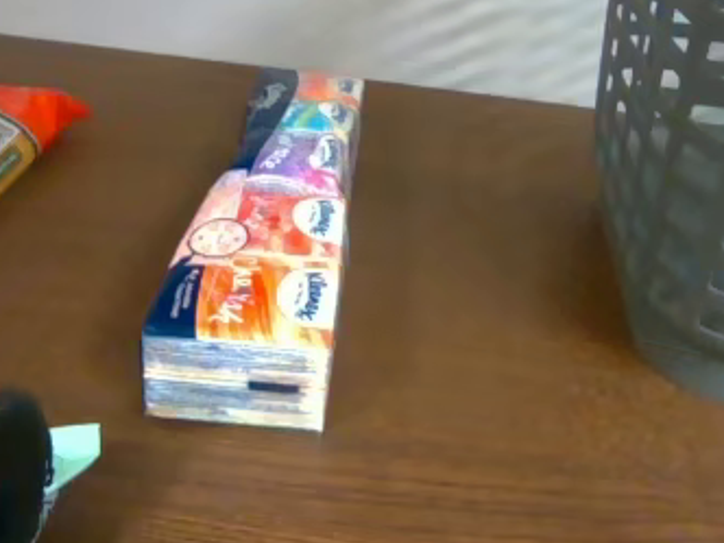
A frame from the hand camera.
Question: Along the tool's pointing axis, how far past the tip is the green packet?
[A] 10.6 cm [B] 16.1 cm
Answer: A

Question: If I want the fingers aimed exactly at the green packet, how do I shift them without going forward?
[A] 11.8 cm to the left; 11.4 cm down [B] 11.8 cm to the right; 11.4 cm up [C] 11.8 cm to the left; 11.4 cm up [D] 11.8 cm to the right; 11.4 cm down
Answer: A

